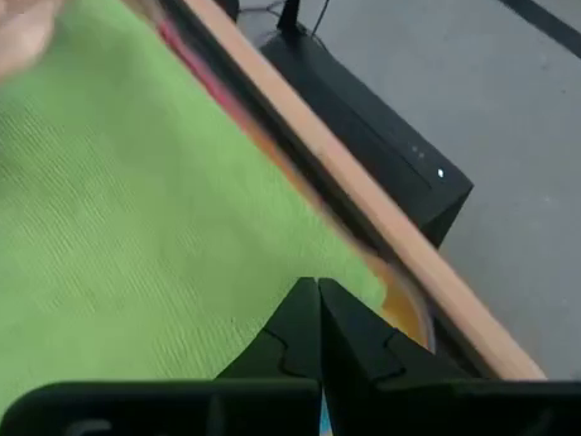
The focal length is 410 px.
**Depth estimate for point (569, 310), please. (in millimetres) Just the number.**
957

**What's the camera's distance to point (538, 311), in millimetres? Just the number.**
965

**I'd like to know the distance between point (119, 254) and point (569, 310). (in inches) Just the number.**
42.9

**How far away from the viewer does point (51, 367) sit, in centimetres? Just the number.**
15.8

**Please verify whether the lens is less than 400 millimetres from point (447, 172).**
No

